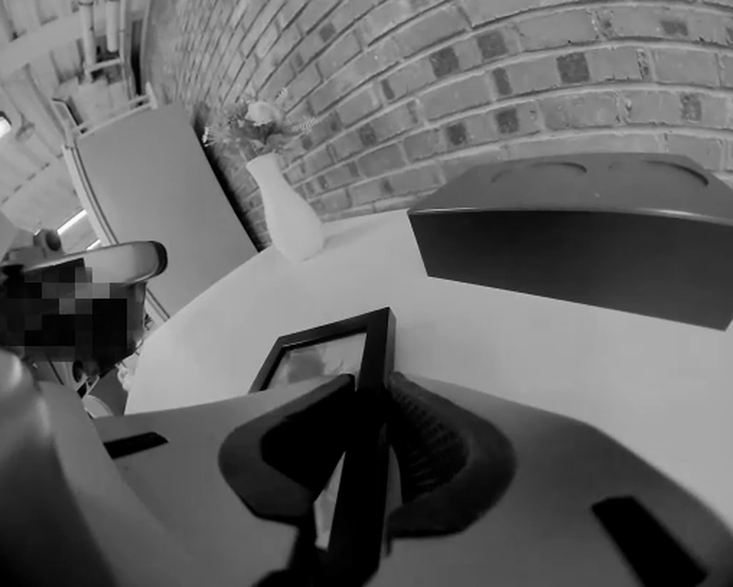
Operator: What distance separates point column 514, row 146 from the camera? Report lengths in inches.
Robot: Close to 10.1 inches.
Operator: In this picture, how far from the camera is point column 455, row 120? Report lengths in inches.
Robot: It's about 11.0 inches away.
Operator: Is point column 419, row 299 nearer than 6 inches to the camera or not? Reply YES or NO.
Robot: NO
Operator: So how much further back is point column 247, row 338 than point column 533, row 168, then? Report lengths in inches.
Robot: Around 3.9 inches deeper.
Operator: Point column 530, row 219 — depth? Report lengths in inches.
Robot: 4.3 inches or so.
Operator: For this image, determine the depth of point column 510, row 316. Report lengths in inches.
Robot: The camera is 5.6 inches from point column 510, row 316.
